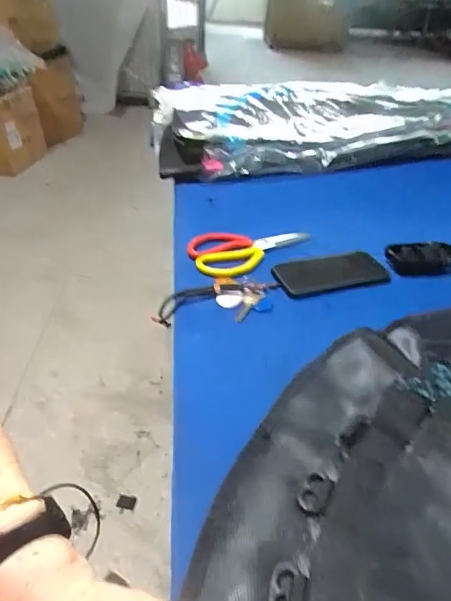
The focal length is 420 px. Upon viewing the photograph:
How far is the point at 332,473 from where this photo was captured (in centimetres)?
38.3

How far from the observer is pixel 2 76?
227.6 cm

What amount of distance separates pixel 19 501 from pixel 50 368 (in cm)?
127.8

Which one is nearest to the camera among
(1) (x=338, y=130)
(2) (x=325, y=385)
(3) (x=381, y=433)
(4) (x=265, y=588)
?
(4) (x=265, y=588)

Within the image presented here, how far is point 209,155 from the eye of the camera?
89.1 centimetres

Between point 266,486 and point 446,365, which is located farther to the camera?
point 446,365

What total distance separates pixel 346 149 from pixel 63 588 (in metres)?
0.986

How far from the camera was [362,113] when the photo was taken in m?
1.190

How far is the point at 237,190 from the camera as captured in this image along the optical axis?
90.6 cm

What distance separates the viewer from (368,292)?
0.626 metres

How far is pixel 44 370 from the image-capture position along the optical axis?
4.806 feet

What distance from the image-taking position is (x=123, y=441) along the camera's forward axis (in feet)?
4.111

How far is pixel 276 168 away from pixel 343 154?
184 mm

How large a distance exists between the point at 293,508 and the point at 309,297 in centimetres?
30.8

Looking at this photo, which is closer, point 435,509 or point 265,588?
point 265,588

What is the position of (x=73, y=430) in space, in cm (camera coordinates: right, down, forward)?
(-46.9, 39.9, 128.9)

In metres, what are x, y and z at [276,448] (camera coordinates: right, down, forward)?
(0.048, 0.140, 0.400)

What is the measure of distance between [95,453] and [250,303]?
2.928 ft

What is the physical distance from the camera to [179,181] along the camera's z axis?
878mm

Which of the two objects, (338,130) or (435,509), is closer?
(435,509)

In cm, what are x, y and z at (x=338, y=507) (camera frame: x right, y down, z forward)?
(9.6, 17.6, 35.9)

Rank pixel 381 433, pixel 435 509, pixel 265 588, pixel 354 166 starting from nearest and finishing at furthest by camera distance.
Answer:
pixel 265 588 → pixel 435 509 → pixel 381 433 → pixel 354 166

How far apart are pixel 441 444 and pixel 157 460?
943 mm
